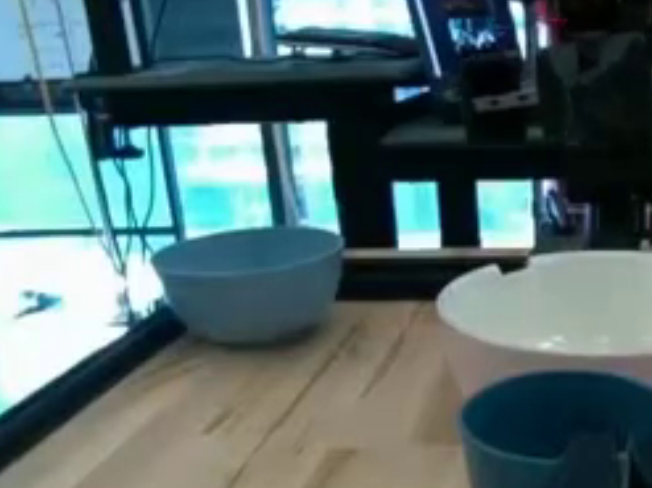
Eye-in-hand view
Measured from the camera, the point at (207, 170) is 369.7 centimetres away.
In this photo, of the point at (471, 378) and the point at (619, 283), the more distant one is the point at (619, 283).
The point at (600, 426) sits 32.9 centimetres from the camera.
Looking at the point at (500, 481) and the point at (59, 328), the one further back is the point at (59, 328).
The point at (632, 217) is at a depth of 70.0 centimetres.
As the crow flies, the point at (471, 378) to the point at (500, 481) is 13.3 centimetres.
